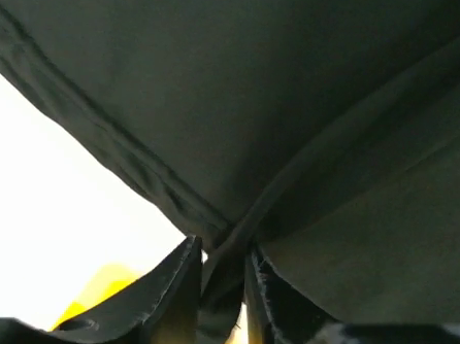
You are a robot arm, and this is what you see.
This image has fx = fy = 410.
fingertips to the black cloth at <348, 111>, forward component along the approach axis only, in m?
0.023
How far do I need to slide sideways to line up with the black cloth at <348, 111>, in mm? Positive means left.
-41
